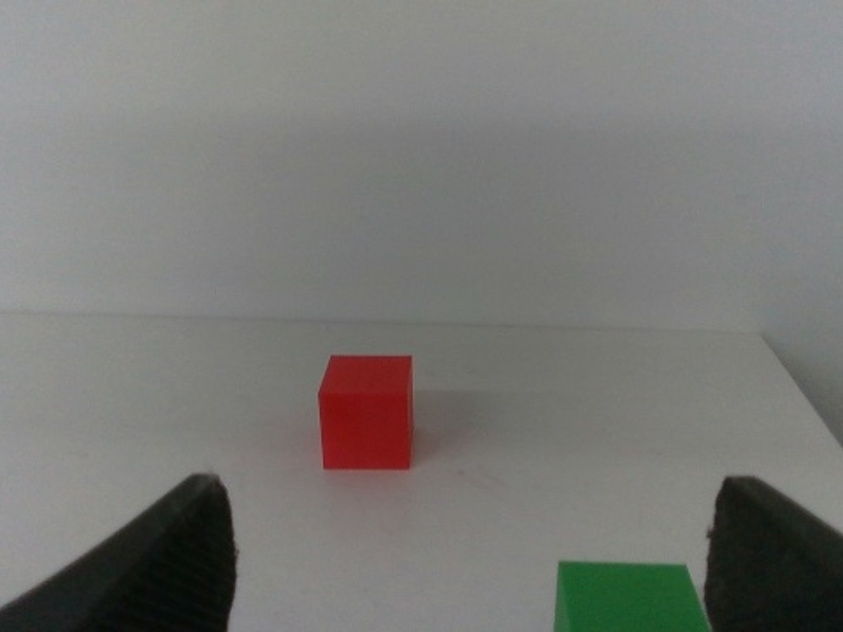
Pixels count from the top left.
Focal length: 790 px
how far is the green cube located at column 626, row 596 off the gripper line vertically in the hand cam
In centimeters, please. -> down: 11.7
Do I correct left or right to get aligned with the green cube located at column 626, row 596? -> right
Verify: TCP axis passes within 5 centimetres of the red cube located at column 366, row 413. (yes/no) -> no
